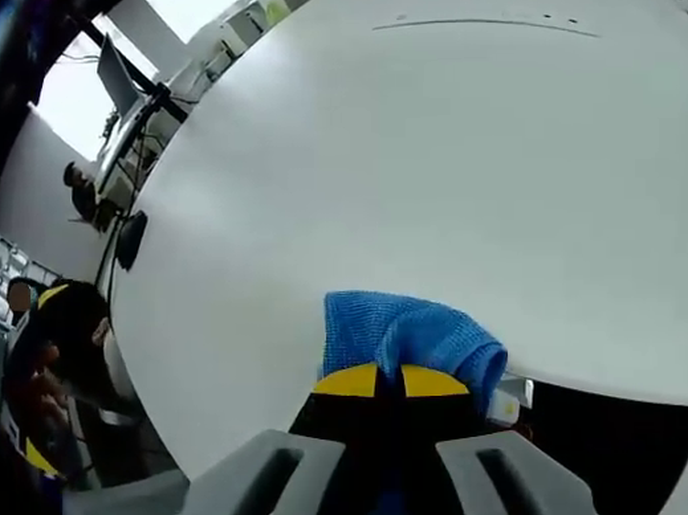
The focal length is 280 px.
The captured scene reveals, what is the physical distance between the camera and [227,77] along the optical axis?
0.549 m

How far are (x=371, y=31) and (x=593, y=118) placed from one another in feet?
1.041

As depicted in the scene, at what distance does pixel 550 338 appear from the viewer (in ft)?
0.346

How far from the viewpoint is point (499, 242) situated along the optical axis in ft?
0.444

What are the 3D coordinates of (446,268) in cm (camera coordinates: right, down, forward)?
(5.6, 0.6, 14.5)

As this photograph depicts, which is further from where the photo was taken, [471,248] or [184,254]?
[184,254]

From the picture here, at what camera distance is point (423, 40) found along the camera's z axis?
9.32 inches

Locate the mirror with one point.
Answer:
(611, 449)

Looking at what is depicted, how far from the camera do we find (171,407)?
0.216 metres

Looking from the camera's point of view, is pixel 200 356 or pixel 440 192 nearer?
pixel 440 192

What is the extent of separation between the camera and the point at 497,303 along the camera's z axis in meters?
0.125

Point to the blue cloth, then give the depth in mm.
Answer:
(399, 332), 113 mm

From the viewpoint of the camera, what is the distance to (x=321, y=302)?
0.176 meters

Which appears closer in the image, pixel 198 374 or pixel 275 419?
pixel 275 419

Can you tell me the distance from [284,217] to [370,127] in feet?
0.340

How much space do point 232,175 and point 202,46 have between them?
396.2 centimetres

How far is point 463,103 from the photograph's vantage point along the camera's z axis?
0.180 metres

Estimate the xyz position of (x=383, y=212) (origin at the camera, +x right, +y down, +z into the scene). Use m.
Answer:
(0.026, -0.029, 0.178)

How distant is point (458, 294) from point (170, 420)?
0.296 metres
